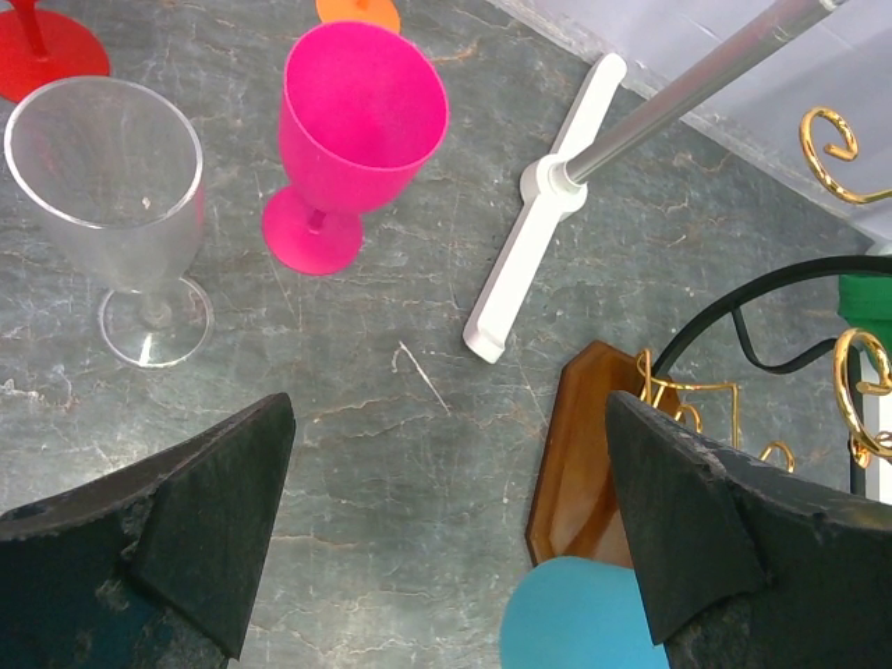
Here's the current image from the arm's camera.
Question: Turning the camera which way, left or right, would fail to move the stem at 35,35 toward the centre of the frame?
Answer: right

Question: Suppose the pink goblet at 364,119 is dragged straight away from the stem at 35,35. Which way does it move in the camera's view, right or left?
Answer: right

